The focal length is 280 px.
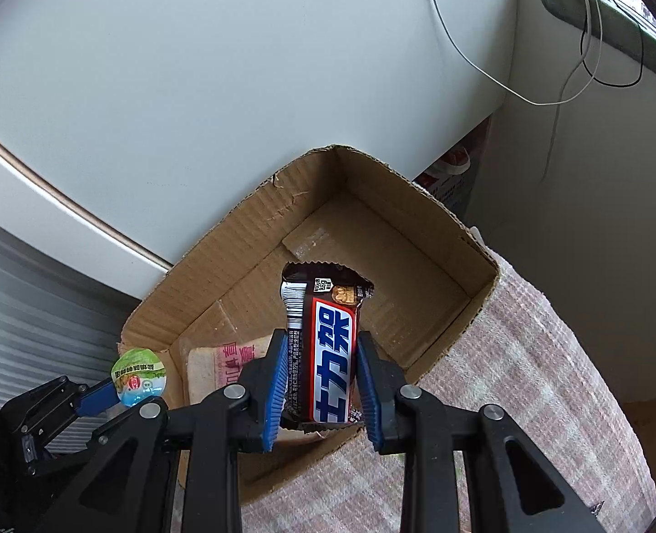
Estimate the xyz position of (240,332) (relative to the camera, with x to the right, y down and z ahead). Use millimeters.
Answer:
(-76, 57, 231)

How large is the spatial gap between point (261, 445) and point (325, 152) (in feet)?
0.683

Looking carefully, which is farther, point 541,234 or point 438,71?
point 541,234

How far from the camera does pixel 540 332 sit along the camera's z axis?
17.2 centimetres

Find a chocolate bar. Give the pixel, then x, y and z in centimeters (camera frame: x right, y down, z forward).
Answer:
(324, 345), at (-0.1, 3.1, 10.9)

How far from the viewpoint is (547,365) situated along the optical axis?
16.1 cm

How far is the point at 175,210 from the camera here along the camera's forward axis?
19.1cm

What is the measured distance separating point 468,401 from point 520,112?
1.786 ft

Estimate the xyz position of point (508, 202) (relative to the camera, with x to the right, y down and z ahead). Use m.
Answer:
(0.474, -0.167, 0.612)

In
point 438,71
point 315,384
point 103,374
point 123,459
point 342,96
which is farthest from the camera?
point 103,374

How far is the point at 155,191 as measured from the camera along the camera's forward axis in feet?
0.552

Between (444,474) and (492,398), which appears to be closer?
(444,474)

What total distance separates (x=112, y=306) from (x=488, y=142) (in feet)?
2.724

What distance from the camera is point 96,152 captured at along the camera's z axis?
0.386 feet

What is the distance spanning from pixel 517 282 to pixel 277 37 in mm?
259

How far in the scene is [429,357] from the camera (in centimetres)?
15.7

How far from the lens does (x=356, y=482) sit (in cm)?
16.7

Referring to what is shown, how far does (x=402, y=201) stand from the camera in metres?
0.200
